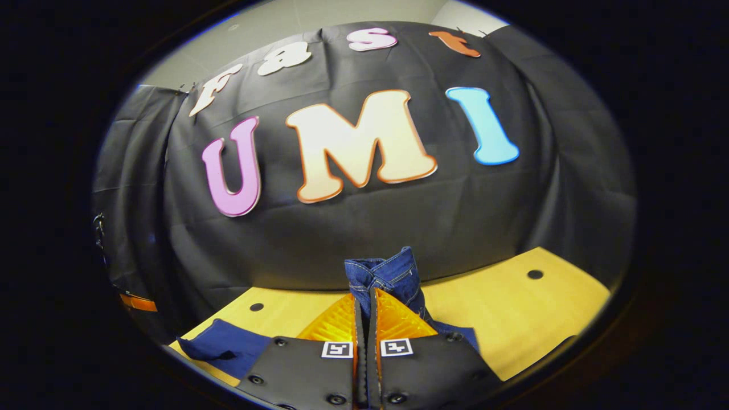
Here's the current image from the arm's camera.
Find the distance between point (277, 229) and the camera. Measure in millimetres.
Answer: 476 mm
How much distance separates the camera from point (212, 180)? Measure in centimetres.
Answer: 45.2 cm
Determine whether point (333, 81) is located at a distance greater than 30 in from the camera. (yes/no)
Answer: no
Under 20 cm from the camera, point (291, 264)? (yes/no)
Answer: no
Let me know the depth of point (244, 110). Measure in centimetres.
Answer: 41.3 cm
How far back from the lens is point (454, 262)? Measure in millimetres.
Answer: 470 mm
